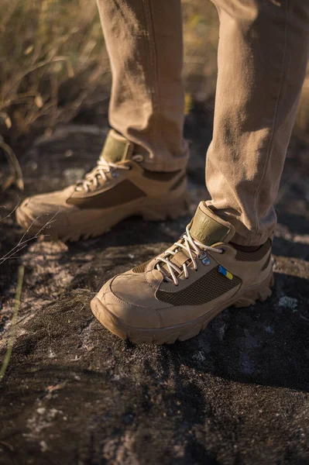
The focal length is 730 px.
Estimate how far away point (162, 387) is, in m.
0.970
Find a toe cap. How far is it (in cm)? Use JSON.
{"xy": [125, 307], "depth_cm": 100.1}
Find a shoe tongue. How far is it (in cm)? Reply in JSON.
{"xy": [204, 233], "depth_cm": 104.5}
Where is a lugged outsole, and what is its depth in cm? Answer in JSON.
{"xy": [179, 328], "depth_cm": 102.7}
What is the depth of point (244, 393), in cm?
99.8
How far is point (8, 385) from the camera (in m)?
0.958
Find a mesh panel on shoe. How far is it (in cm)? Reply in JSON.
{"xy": [200, 290], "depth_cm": 104.5}
